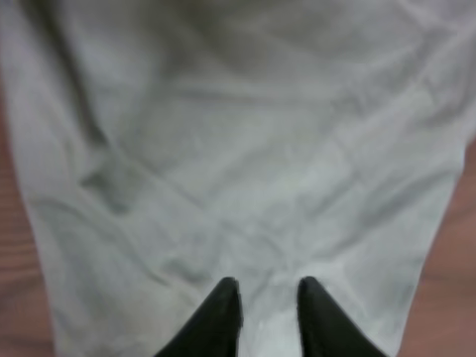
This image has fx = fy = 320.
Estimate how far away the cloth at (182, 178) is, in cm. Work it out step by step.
Real span: about 28.5 cm
Edges: (18, 178), (457, 178)
Apparent span = 457 - 18 = 439 px
Distance from the camera = focal length * real span / apparent span = 320 * 28.5 / 439 = 20.8 cm
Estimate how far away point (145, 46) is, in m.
0.173
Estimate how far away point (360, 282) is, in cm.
24.8
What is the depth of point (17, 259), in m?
0.194
